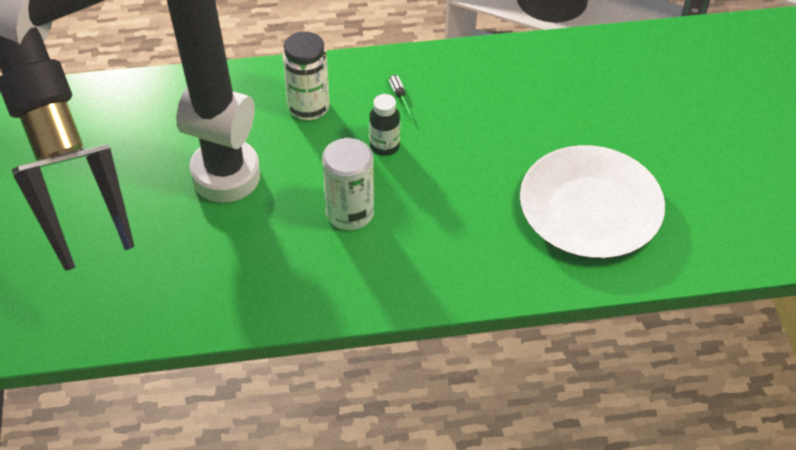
In this picture, how far from the camera is the jar at pixel x=306, y=75? No need to be exact.
Around 1.6 meters.
Find the distance between the bottle at pixel x=384, y=126 and the camera. No need to be exact.
Around 1.6 meters.
Could you check which is nearer to the camera, the point at x=62, y=194 or the point at x=70, y=115?
The point at x=70, y=115.
What's farther from the viewpoint: the point at x=742, y=299 or the point at x=311, y=386?
The point at x=311, y=386.
From the camera, how far is the plate at pixel x=592, y=201? No need to be exact.
Around 1.6 meters.
From this vantage point, how far off is the point at x=239, y=115? No need to be exact.
Around 1.5 meters.
